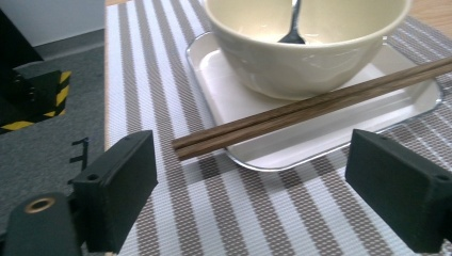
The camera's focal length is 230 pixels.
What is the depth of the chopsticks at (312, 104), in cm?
13.8
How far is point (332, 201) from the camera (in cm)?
13.2
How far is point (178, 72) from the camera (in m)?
0.211
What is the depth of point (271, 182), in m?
0.141
